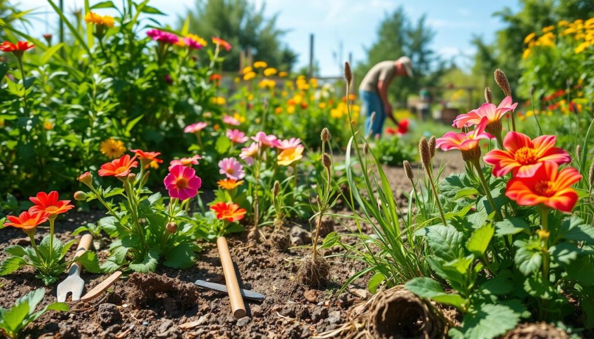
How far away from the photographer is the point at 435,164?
14.8ft

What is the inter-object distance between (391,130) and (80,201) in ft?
11.7

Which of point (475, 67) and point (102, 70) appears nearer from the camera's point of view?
point (102, 70)

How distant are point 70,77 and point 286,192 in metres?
1.76

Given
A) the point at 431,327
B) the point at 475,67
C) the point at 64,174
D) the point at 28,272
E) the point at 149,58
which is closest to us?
the point at 431,327

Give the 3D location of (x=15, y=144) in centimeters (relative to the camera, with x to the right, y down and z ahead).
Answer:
(-165, -15, 251)

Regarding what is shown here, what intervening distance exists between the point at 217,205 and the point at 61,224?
3.18 feet

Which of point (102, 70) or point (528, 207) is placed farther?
point (102, 70)

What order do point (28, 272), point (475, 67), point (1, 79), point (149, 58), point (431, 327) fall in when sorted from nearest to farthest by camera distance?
point (431, 327) < point (28, 272) < point (1, 79) < point (149, 58) < point (475, 67)

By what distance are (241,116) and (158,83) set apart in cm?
184

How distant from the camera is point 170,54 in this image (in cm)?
321

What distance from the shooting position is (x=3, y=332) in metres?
1.28

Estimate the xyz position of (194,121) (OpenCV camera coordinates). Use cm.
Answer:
(-78, -36, 326)

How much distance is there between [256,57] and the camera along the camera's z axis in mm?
31266

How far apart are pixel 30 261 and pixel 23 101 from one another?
107 cm

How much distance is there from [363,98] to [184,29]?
9.79 ft

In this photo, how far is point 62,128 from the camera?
2652 mm

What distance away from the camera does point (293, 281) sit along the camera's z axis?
1702 millimetres

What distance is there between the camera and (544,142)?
1.10 m

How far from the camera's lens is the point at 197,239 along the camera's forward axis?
2.10 m

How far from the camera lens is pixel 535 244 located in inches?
41.1

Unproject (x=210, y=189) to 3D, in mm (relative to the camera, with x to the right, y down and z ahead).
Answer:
(-623, 147, 3104)

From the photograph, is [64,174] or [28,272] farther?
[64,174]
